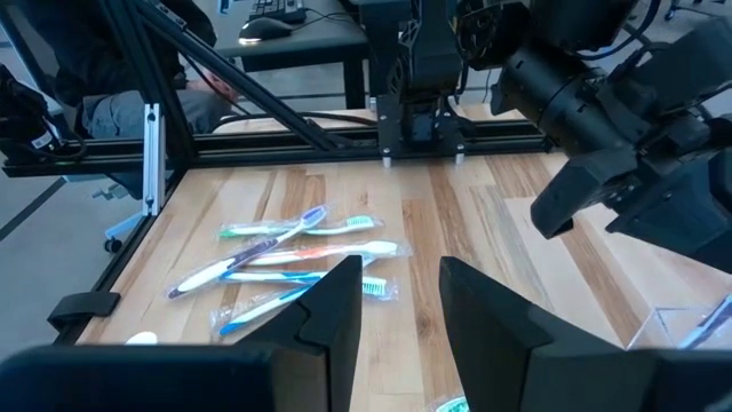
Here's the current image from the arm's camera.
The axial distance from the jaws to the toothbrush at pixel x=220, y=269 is 24.3 cm.
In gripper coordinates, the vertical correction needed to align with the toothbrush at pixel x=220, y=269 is 14.1 cm down.
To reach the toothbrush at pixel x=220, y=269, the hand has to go left.
